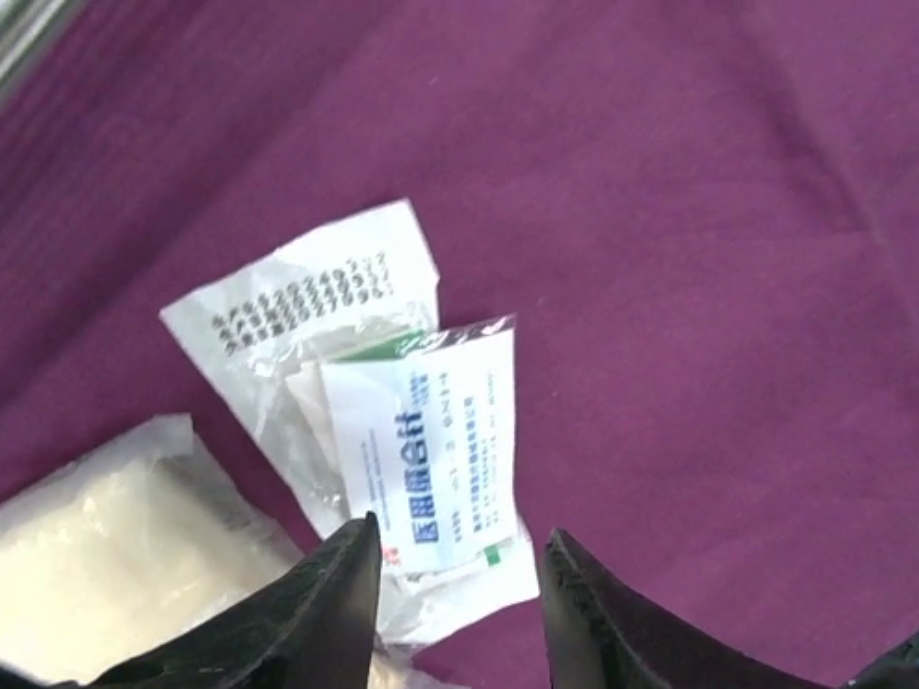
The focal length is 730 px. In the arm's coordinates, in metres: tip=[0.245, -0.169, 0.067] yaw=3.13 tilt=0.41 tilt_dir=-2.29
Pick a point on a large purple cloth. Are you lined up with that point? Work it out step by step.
Large purple cloth: pixel (769, 223)
Going straight down, the gripper lands at: (416, 441)
Error right in the image ~ 0.095 m
Error up in the image ~ 0.045 m
Image right, in the arm's axes = (cos(yaw), sin(yaw)) = (cos(3.13), sin(3.13)) = (-1.000, 0.012)
Image up, in the arm's axes = (-sin(yaw), cos(yaw)) = (-0.012, -1.000)
Move = error right * image right + error up * image up = 0.095 * (-1.000, 0.012) + 0.045 * (-0.012, -1.000) = (-0.096, -0.044) m
New position = tip + move = (0.245, -0.169) + (-0.096, -0.044) = (0.149, -0.213) m
Length of the move = sqrt((-0.096)**2 + (-0.044)**2) = 0.106 m
Lined up (within 0.02 m)? 0.106 >= 0.02, so no
